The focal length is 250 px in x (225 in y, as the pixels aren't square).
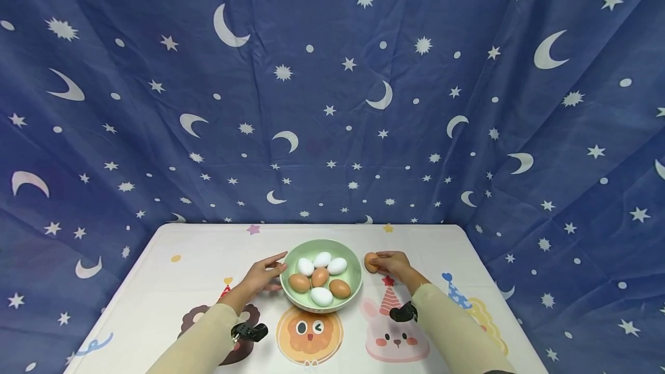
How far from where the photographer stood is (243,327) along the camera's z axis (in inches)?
18.04

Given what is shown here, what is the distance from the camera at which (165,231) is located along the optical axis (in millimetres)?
783

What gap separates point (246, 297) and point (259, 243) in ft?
0.855

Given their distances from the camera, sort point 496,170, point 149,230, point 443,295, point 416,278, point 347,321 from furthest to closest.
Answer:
point 149,230 > point 496,170 > point 347,321 > point 416,278 > point 443,295

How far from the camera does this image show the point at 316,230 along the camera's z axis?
819mm

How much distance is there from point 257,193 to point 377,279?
17.37 inches

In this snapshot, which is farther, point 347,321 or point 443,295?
point 347,321

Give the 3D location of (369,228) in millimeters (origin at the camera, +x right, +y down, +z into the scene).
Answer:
(129, 158, 859)

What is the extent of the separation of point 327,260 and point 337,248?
0.151ft

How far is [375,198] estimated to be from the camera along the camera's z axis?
30.91 inches

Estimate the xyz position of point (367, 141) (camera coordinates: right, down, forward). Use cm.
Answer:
(8.8, -12.9, 62.5)

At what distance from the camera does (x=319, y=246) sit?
2.317ft

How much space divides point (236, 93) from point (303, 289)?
52.9cm

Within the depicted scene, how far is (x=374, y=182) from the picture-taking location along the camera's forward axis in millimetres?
733

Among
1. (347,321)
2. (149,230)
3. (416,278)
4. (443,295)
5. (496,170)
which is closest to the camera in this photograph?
(443,295)

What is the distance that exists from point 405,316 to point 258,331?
0.955ft

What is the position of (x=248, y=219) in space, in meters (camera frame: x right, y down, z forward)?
(-0.279, 0.116, 0.823)

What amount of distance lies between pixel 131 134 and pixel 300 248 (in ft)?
1.673

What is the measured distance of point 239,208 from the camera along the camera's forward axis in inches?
30.91

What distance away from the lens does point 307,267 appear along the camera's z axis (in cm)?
67.0

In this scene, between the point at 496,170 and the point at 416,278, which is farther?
the point at 496,170

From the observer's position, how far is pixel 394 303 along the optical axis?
641 mm

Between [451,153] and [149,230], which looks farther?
[149,230]
